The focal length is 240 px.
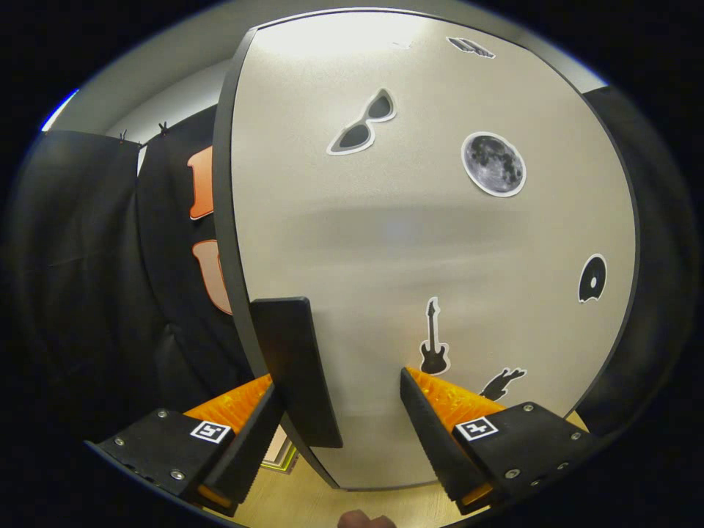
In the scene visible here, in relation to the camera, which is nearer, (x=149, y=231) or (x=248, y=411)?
(x=248, y=411)

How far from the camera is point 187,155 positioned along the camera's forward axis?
24.43 inches

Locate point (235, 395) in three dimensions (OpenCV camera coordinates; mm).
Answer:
(-62, 80, 98)

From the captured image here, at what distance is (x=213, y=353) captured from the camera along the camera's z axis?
0.71m

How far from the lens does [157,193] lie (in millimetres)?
624

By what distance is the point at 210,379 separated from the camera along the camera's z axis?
2.290 ft

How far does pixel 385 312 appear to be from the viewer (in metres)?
0.13

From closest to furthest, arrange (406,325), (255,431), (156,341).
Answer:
(255,431) < (406,325) < (156,341)

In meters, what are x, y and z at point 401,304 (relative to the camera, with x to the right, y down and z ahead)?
(0.028, 0.026, 0.131)

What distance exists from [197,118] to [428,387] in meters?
1.08

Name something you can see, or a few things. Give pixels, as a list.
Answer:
- small black guitar (434, 348)
- flat black rectangular handle (296, 370)
- round grey moon (494, 165)
- black disc (593, 279)

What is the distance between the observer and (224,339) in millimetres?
694

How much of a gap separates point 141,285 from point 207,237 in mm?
354

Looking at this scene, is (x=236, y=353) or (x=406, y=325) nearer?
(x=406, y=325)

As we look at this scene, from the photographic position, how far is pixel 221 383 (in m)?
0.71

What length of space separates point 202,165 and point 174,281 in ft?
1.51

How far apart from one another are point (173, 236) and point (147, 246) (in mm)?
140

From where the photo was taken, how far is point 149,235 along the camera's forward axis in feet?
2.06
